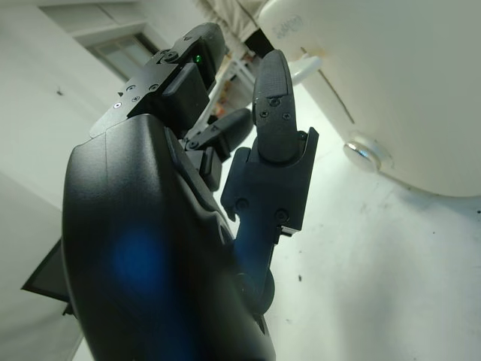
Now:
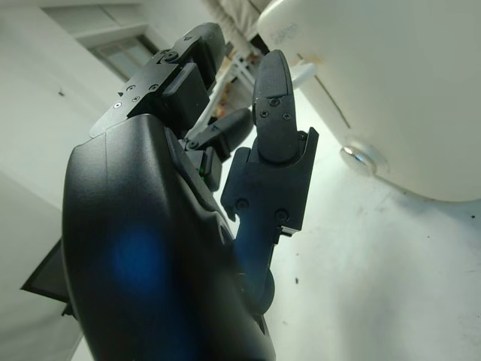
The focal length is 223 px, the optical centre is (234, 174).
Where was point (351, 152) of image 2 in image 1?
[355, 147]
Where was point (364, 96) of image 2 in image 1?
[369, 90]
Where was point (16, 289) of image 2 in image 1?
[17, 288]
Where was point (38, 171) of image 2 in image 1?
[38, 171]
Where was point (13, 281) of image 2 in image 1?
[14, 281]
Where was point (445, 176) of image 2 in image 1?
[450, 171]
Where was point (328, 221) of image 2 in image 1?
[331, 218]
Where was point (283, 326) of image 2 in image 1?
[287, 324]
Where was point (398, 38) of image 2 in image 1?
[405, 29]
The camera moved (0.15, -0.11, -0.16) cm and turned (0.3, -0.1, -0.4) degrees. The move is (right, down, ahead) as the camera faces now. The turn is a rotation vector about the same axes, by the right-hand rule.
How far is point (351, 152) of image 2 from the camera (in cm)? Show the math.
Same point in image 1: (355, 147)
Lens distortion: small
Corrected for the turn = (355, 147) rotated by (-0.3, 0.1, 0.4) degrees = (356, 149)
Shift in x = 356 - 351 = 5 px, too small to triangulate
Depth ≈ 13.3 cm
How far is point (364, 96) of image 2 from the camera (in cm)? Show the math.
Same point in image 1: (369, 90)
Lens distortion: small
Corrected for the turn = (369, 90) rotated by (-0.3, 0.1, 0.4) degrees = (370, 92)
Shift in x = 370 - 364 = 6 px, too small to triangulate
Depth ≈ 9.7 cm
